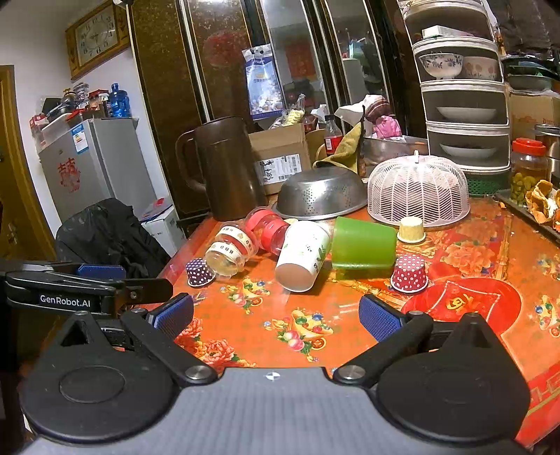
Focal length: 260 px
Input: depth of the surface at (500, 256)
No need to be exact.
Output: It's about 28 centimetres away.
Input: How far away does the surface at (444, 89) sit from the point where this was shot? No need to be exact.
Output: The depth is 41 centimetres.
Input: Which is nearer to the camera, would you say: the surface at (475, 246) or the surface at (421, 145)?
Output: The surface at (475, 246) sits closer.
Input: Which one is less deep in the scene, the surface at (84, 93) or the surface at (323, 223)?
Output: The surface at (323, 223), I think.
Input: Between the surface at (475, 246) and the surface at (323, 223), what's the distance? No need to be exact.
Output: I'd say 30 centimetres.
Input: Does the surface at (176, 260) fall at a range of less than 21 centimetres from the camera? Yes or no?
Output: no
